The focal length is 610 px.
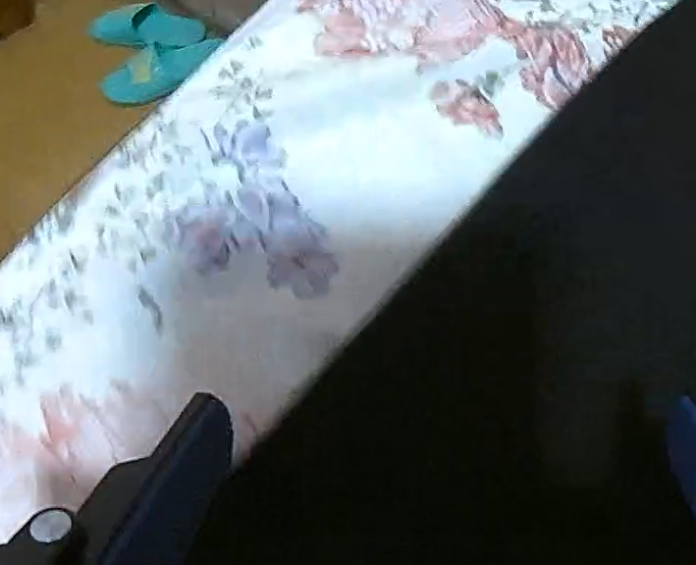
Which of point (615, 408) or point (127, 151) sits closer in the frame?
point (615, 408)

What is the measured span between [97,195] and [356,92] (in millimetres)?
77

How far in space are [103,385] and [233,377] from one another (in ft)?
0.104

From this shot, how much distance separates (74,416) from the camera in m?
0.130

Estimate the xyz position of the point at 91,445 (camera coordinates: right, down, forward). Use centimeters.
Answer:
(-6.0, 3.8, 12.8)

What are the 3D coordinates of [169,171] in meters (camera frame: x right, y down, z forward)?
(-0.048, -0.028, 0.153)

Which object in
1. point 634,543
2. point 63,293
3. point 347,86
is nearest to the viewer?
point 634,543

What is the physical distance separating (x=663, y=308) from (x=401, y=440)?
0.074 metres

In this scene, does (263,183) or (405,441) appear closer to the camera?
(405,441)

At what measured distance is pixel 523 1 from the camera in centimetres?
18.5

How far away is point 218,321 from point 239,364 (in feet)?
0.037

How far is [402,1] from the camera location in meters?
0.181

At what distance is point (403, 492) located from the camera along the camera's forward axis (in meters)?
0.125

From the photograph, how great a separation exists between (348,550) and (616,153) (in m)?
0.126

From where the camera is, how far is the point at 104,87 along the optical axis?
3.127 feet

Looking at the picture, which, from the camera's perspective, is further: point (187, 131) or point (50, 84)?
point (50, 84)

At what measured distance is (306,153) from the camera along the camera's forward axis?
157 mm

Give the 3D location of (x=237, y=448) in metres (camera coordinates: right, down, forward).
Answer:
(-0.025, 0.037, 0.130)

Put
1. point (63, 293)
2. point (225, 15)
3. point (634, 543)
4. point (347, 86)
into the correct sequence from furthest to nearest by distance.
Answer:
point (225, 15) > point (347, 86) > point (63, 293) > point (634, 543)

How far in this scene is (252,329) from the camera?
14.0 centimetres

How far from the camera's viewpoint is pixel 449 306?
141 mm

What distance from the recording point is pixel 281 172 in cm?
15.5

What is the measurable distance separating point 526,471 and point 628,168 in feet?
0.291
